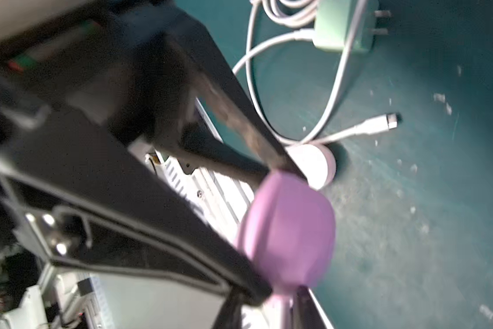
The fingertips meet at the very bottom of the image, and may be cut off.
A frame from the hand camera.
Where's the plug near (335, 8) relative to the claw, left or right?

right

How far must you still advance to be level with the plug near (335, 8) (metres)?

0.201

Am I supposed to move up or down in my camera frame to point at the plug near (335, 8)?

up

